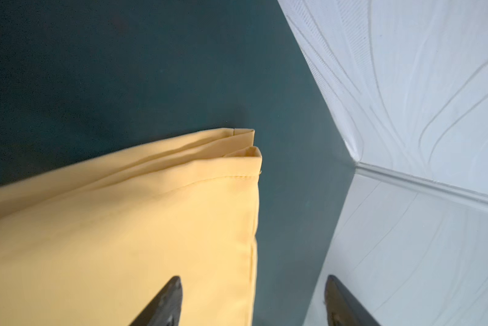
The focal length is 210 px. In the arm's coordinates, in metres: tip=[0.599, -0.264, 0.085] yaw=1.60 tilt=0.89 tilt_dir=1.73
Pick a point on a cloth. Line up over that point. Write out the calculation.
Cloth: pixel (77, 239)
Going straight down, the gripper lands at: (164, 229)
Gap right in the image ≈ -0.042 m
Gap up in the image ≈ 0.018 m (measured in the arm's xy plane; from this camera angle, the point appears below the landing spot)
Image right, in the arm's axes = (cos(yaw), sin(yaw)) = (cos(1.60), sin(1.60)) = (-0.029, 1.000)
Image up, in the arm's axes = (-sin(yaw), cos(yaw)) = (-1.000, -0.029)
Move = gap right × image right + gap up × image up = -0.042 × (-0.029, 1.000) + 0.018 × (-1.000, -0.029) = (-0.017, -0.043) m
Goal = tip + move = (0.599, -0.264) + (-0.017, -0.043) = (0.582, -0.307) m
Distance to move = √((-0.017)² + (-0.043)²) = 0.046 m
Lined up to begin with (within 0.02 m)? 0.046 ≥ 0.02, so no
